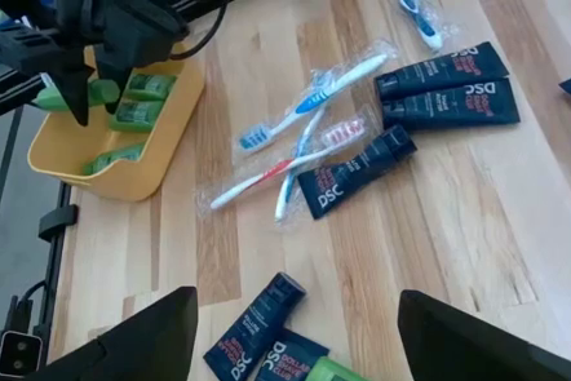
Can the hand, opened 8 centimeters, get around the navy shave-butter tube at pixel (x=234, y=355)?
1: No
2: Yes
2
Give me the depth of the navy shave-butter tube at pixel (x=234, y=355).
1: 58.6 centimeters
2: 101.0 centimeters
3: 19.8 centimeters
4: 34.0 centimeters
4
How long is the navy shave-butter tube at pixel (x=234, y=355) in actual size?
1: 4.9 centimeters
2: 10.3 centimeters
2
